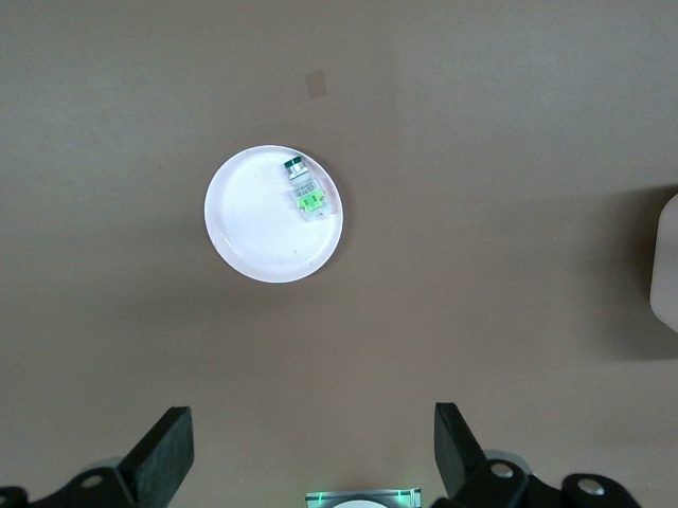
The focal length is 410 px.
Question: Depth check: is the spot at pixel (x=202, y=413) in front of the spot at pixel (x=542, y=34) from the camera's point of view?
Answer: no

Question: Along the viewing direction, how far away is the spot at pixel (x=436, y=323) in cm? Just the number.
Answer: 59.8

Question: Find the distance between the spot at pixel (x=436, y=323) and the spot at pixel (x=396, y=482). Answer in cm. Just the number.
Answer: 29.6

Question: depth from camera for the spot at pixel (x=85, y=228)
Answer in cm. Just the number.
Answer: 57.7

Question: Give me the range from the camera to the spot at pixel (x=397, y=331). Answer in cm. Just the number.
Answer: 60.4

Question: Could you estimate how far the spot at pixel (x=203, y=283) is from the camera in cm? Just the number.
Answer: 59.4

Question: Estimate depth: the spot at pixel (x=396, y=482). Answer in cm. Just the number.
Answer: 68.2

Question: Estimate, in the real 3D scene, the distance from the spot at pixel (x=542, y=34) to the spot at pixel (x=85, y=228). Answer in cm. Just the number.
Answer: 65.1

